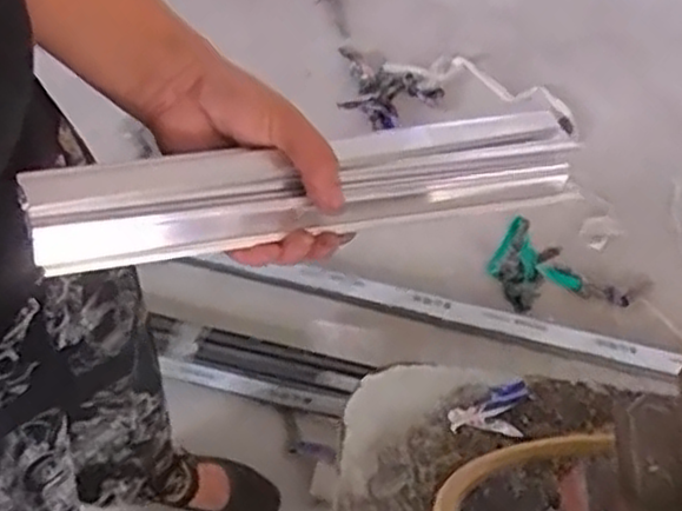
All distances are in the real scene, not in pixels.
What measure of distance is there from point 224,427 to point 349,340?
0.274 meters

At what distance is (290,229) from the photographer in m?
0.464

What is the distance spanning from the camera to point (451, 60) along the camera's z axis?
1.917m

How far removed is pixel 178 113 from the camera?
0.456 m

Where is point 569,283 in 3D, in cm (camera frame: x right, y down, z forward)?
(44.6, 5.4, 165.8)

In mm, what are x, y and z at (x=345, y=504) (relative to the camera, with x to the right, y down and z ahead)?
(3, 159, 536)

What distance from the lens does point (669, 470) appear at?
34.3 centimetres

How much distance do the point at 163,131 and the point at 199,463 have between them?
985 mm

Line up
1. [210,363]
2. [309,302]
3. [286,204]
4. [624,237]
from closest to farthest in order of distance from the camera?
1. [286,204]
2. [210,363]
3. [309,302]
4. [624,237]

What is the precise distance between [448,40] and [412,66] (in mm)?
124

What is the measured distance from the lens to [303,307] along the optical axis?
5.063 ft

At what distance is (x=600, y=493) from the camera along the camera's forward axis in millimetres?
380

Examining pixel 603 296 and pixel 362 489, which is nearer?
pixel 362 489

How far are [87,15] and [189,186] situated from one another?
110 millimetres

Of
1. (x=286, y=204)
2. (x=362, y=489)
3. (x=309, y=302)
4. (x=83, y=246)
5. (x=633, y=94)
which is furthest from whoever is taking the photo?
(x=633, y=94)

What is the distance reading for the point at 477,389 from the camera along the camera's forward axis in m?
0.583

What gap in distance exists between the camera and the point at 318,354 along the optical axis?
58.27 inches

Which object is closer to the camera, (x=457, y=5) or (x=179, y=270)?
(x=179, y=270)

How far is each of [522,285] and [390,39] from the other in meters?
0.677

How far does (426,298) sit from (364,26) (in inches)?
27.33

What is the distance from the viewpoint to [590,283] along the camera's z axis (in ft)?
5.521

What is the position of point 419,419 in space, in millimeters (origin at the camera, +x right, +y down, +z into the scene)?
(53, 111, 567)
